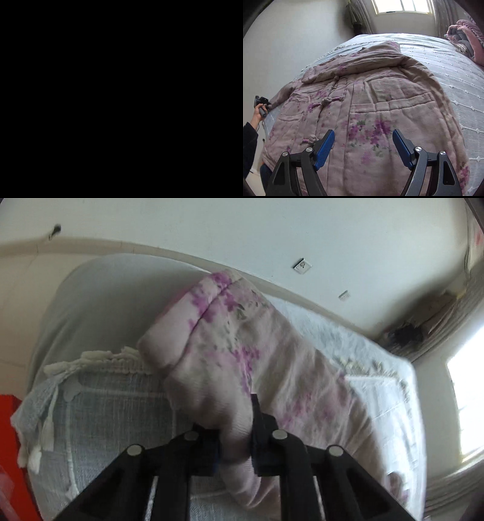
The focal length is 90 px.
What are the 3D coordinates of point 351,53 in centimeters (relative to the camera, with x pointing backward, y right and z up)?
(-60.5, -9.1, 39.2)

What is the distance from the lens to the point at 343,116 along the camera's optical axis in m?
0.189

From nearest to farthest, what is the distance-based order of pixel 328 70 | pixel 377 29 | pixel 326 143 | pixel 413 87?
pixel 326 143 < pixel 413 87 < pixel 328 70 < pixel 377 29

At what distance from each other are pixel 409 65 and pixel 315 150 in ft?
0.964

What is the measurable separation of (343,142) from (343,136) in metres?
0.013

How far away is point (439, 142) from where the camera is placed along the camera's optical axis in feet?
0.313

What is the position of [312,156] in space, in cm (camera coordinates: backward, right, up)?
(-6.4, -4.7, -4.6)

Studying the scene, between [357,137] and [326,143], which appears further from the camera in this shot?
[357,137]

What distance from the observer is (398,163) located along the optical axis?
0.336 ft

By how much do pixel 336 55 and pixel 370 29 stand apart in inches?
75.92

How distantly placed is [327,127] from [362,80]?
155mm

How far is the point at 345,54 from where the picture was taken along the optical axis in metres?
0.613

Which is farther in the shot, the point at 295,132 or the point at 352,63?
the point at 352,63

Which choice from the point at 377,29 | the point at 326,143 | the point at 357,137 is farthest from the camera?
the point at 377,29

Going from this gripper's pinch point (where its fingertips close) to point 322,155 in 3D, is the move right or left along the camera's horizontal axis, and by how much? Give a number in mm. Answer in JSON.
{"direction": "left", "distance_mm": 41}

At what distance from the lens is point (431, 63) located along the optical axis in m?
0.298

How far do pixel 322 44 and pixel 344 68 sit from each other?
169.0cm

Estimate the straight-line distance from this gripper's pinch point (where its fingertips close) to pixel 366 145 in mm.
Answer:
28

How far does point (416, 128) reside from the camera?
12.8 cm

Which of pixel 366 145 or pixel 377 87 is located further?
pixel 377 87

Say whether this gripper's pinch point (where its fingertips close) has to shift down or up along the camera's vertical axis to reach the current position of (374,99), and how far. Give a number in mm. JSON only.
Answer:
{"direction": "up", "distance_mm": 51}

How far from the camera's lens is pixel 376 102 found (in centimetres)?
19.0

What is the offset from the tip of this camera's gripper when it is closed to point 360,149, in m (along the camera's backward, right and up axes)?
(-0.005, -0.006, -0.033)

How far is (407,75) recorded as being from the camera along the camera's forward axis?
0.741 ft

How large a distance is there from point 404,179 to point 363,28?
103.97 inches

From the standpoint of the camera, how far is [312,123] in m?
0.202

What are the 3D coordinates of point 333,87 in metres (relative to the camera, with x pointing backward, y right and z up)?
(-0.281, -0.095, 0.057)
